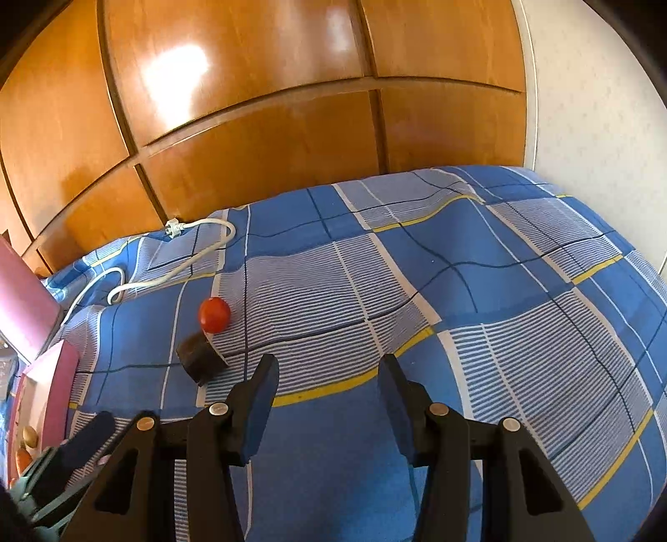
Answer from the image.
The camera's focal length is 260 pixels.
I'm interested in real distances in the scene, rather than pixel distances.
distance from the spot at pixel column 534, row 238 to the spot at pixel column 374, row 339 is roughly 22.6 cm
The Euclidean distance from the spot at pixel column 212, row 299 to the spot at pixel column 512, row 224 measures 32.9 cm.
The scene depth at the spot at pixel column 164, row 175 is 32.1 cm.
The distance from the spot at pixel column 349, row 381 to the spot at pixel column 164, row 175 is 40.4 cm.
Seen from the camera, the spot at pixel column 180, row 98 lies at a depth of 24.8 cm.
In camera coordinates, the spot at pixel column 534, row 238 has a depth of 21.6 cm.
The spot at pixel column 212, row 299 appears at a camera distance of 20.0 cm.
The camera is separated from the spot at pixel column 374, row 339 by 17.4 cm.
